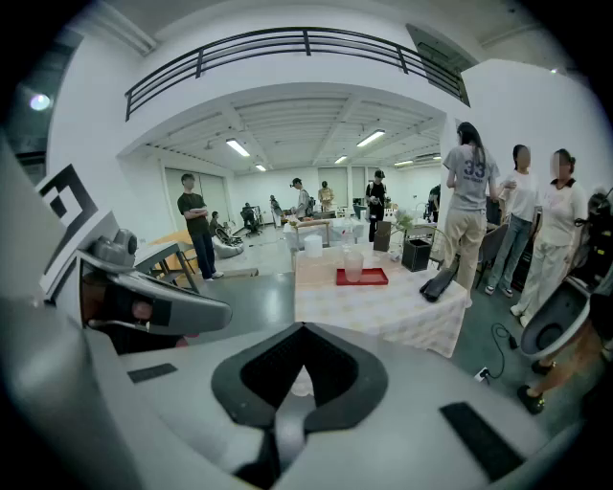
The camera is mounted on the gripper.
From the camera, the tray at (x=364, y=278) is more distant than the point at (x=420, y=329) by 19.1 cm.
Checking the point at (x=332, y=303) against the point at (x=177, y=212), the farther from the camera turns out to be the point at (x=177, y=212).
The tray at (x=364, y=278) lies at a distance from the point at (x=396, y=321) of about 22.1 cm.
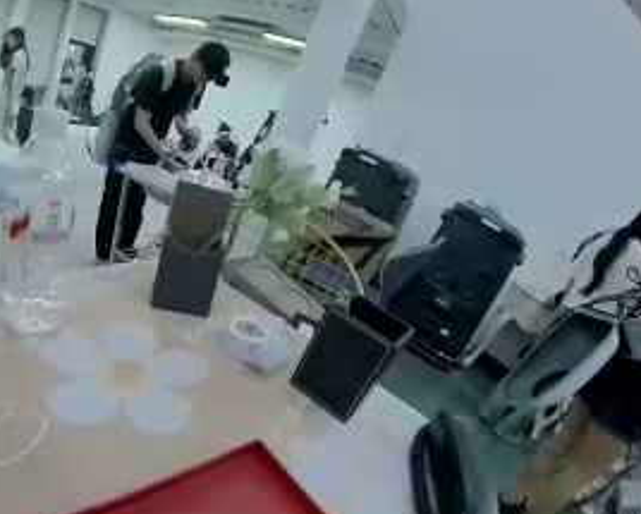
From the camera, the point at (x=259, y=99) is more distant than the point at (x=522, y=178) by 239.6 cm.
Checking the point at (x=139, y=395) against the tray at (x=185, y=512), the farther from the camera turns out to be the point at (x=139, y=395).
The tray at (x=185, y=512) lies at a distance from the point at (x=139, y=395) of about 13.1 cm.
